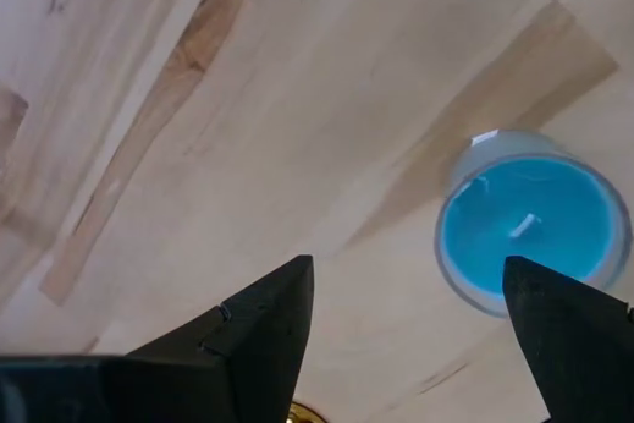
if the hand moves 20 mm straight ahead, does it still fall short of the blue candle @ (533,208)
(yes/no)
no
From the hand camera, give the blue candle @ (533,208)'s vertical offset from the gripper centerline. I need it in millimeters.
up: 17 mm
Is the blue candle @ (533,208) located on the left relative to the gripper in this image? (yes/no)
no
